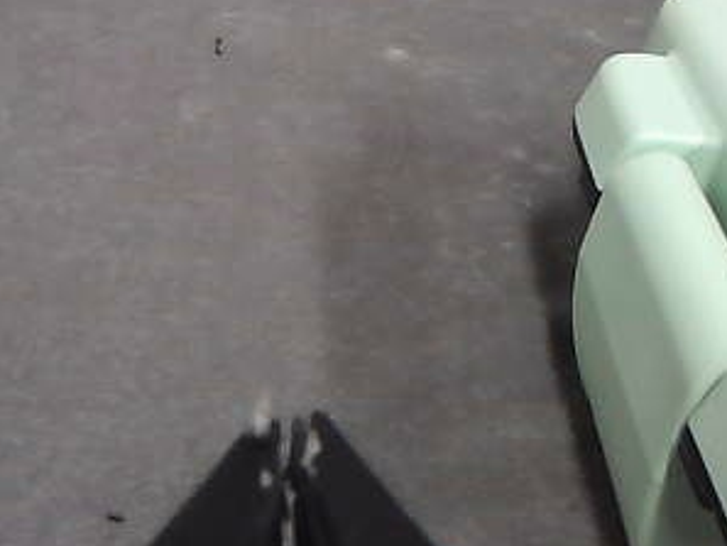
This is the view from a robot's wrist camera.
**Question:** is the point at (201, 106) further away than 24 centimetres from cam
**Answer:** Yes

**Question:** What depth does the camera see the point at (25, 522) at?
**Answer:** The z-distance from the camera to the point at (25, 522) is 24.9 centimetres.

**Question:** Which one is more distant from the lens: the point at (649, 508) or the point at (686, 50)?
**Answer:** Of the point at (649, 508) and the point at (686, 50), the more distant from the viewpoint is the point at (686, 50).

